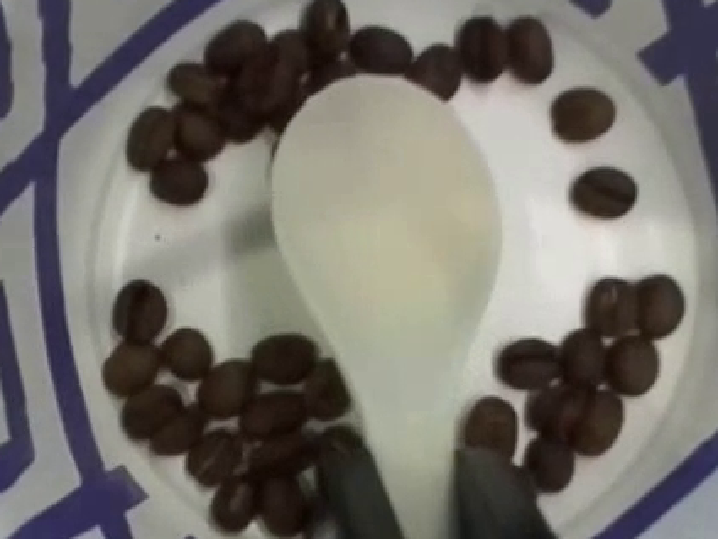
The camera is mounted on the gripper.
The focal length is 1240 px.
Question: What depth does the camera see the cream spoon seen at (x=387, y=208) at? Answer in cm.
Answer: Approximately 18.0 centimeters

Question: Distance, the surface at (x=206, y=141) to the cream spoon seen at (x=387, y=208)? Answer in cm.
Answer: Approximately 3.3 centimeters

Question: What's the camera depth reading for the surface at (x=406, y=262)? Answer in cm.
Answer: Approximately 17.8 centimeters

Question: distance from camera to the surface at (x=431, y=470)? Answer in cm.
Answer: Approximately 16.5 centimeters

